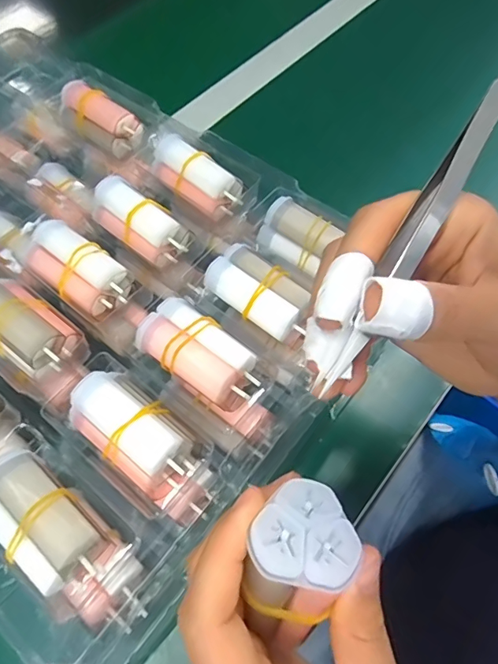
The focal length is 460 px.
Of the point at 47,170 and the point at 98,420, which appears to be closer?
the point at 98,420

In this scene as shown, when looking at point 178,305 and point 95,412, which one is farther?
point 178,305

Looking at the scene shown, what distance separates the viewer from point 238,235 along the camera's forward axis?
1.101 feet

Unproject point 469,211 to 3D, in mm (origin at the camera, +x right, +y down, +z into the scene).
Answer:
(80, -44, 168)

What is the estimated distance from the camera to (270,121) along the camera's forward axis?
1040mm

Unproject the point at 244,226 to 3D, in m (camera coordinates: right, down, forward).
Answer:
(-0.003, -0.076, 0.333)

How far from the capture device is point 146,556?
23.6cm

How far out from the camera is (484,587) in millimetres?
239

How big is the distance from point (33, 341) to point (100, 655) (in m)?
0.155

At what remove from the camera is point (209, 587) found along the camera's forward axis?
142mm

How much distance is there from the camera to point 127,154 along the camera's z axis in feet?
1.134

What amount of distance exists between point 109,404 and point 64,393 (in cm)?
6.1

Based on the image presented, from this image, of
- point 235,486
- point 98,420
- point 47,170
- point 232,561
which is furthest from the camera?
point 47,170

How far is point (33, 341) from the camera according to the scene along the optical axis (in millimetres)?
249

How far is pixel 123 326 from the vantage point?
0.290 metres

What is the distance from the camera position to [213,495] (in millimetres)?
253

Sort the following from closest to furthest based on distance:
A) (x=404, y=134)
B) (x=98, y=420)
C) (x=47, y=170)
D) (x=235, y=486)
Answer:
1. (x=98, y=420)
2. (x=235, y=486)
3. (x=47, y=170)
4. (x=404, y=134)

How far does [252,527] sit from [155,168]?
25.3 cm

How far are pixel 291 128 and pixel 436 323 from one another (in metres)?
0.995

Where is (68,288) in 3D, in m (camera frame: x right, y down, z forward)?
(-0.106, -0.026, 0.270)

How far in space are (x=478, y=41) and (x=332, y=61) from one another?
0.337 m
